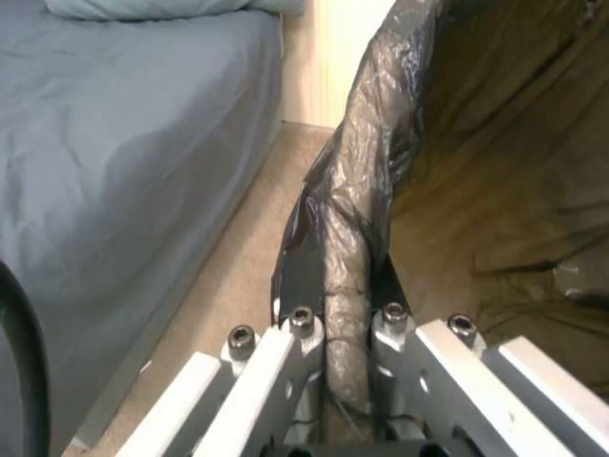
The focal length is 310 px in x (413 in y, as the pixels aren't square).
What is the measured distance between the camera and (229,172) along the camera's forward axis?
62.3 cm

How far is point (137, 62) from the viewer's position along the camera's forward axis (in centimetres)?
54.9

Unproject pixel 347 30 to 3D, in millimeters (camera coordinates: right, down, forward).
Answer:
(112, -382, 770)

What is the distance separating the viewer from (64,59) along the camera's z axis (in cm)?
57.1

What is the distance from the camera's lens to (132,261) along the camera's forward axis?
418 millimetres

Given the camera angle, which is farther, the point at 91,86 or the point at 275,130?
the point at 275,130

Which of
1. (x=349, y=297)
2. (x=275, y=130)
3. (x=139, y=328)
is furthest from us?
(x=275, y=130)

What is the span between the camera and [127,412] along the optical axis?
53.3cm

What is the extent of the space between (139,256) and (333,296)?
399 mm

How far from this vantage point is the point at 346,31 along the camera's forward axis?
77.3 cm

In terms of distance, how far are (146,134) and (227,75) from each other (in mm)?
199

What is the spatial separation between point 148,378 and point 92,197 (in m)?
0.306

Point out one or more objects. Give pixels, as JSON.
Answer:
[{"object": "dark liner bag", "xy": [346, 254]}]

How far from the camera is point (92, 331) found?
0.379 meters

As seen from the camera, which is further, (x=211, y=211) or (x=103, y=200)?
(x=211, y=211)

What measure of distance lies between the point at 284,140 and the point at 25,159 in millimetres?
643

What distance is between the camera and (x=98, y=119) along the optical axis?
43.9 centimetres

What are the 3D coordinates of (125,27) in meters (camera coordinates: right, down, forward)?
(-0.376, -0.331, 0.655)
